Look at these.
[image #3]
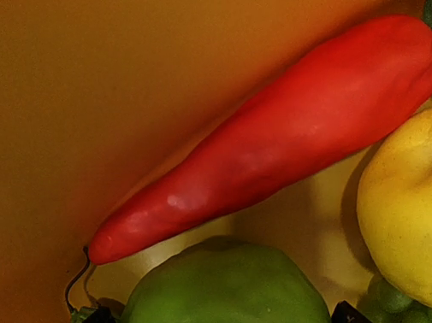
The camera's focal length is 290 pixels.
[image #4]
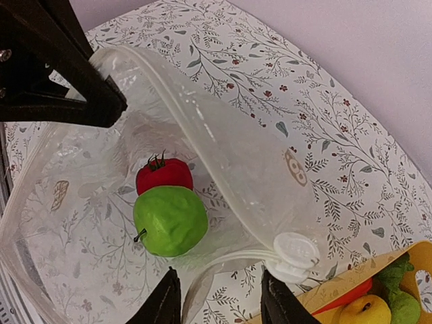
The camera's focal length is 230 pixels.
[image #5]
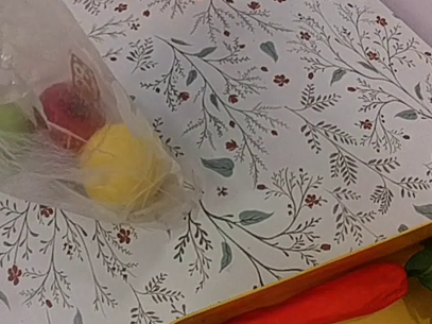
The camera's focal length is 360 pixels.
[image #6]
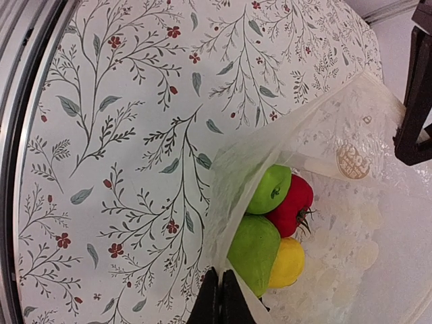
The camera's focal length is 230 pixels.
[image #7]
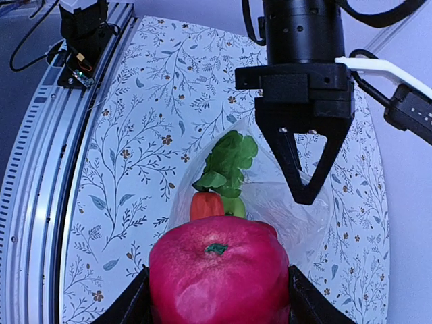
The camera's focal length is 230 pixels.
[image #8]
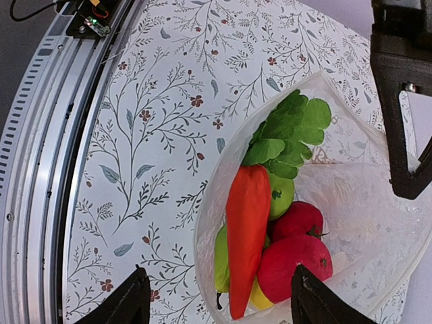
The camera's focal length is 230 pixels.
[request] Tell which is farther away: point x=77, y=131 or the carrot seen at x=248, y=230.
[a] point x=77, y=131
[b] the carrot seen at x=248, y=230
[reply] a
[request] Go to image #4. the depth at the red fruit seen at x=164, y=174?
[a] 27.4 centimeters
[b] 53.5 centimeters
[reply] a
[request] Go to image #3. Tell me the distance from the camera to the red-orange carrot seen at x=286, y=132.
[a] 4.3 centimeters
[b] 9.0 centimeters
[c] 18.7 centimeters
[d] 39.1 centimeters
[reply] b
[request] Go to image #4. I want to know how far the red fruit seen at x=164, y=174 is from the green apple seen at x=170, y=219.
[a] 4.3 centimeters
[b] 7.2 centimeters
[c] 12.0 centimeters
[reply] b
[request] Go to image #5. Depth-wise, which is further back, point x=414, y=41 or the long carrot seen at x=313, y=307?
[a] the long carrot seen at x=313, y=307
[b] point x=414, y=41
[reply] b
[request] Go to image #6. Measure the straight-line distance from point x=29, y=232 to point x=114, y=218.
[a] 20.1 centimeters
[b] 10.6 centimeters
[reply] b
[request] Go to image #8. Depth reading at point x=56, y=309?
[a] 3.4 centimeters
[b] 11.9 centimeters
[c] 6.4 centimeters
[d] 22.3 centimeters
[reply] d
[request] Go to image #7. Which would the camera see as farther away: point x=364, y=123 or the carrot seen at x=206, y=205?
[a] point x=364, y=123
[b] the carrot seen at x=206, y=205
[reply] a
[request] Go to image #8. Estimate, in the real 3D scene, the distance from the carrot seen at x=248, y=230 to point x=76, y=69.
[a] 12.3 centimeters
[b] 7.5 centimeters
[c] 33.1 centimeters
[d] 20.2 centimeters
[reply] c
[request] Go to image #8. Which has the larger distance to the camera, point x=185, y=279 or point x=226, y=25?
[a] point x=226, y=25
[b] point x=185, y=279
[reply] a
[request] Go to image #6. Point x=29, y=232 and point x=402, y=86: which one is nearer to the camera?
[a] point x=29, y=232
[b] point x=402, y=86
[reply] a
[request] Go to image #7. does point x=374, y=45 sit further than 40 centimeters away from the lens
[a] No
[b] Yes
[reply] b
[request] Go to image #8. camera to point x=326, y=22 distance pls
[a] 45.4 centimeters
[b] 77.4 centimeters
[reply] a
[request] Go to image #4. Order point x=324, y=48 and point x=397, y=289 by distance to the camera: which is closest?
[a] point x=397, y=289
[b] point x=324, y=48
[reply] a
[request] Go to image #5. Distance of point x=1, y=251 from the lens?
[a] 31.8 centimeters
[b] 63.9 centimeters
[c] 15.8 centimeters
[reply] a
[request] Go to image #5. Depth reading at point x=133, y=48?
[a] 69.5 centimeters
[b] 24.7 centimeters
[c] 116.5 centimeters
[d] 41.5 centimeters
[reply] d
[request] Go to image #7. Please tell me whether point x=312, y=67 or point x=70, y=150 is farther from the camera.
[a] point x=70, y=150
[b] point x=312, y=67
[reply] a
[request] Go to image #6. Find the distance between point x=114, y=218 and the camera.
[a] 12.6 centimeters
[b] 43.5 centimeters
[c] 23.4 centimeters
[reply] c
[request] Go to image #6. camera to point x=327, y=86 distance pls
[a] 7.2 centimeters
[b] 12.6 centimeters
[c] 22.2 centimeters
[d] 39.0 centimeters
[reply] d
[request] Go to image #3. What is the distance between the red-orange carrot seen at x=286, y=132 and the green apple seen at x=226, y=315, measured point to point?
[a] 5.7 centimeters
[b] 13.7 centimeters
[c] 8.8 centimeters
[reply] a
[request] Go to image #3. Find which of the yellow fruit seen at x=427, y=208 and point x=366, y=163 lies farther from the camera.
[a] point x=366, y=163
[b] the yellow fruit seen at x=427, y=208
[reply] a
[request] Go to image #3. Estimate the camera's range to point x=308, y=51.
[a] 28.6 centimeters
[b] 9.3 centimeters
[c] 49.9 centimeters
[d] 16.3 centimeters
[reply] b
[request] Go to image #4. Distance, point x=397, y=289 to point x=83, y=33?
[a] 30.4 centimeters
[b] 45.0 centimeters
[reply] b
